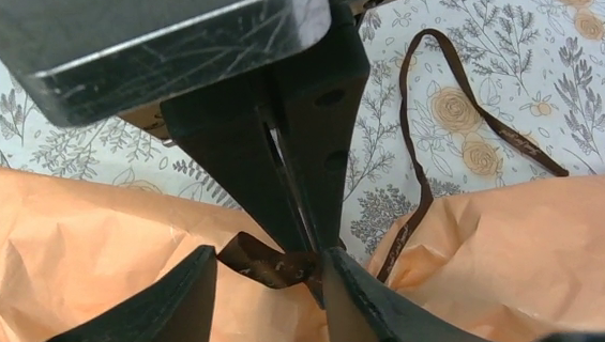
Behind the point at (2,235), at a greater camera distance, sits the point at (49,153), by 8.3 centimetres.
The camera is separated from the point at (453,252) by 22.2 centimetres.
The estimated distance from the point at (243,129) to the point at (53,306) is 15.5 centimetres.
Between the point at (243,129) and the point at (493,327), the one more in the foreground is the point at (243,129).
